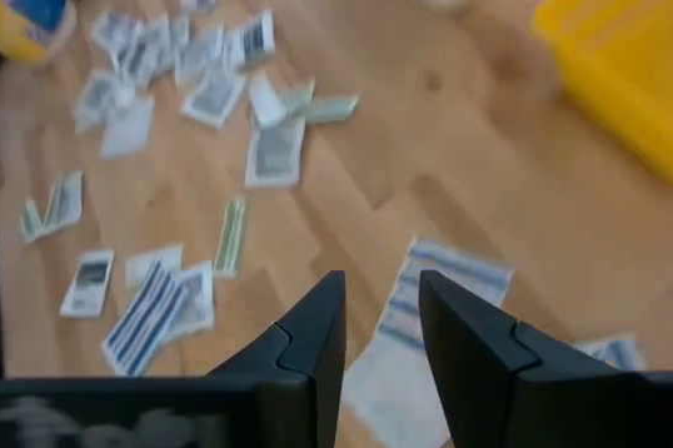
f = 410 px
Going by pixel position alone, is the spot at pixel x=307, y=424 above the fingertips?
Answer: No
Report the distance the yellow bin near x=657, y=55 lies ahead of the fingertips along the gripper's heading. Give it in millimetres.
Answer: 145 mm
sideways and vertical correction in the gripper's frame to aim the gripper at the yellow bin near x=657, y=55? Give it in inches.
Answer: 6.2 in right, then 2.5 in up
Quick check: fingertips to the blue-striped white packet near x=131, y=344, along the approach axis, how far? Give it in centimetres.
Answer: 16.4 cm
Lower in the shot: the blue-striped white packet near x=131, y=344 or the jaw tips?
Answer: The blue-striped white packet near x=131, y=344
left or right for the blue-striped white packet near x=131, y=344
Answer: Left
